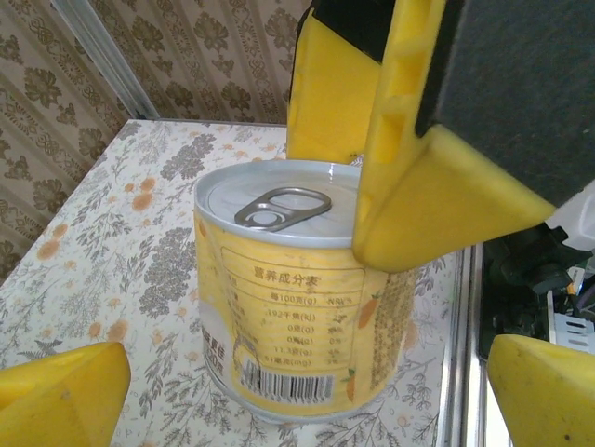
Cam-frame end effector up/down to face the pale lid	up
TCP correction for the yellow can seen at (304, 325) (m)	left: 0.001 / up: 0.006
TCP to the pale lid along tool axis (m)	0.046
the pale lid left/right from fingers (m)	left: 0.026
